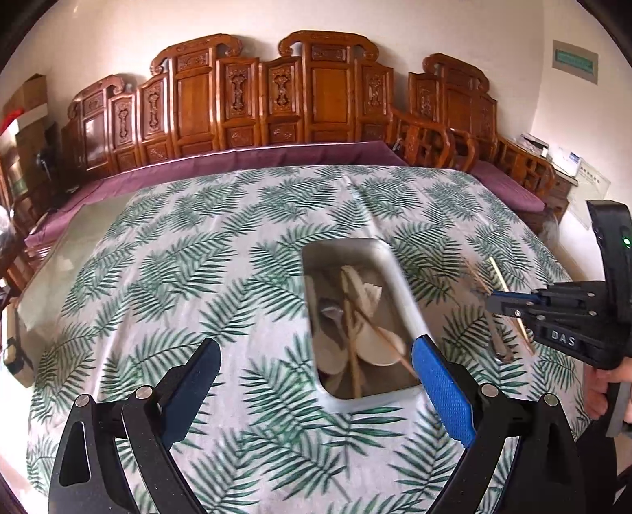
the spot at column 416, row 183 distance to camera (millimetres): 620
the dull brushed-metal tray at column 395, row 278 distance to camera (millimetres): 311
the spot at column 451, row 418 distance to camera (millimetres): 68
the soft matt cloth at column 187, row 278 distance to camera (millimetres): 349
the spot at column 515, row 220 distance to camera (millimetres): 534
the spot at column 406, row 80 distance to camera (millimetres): 1107
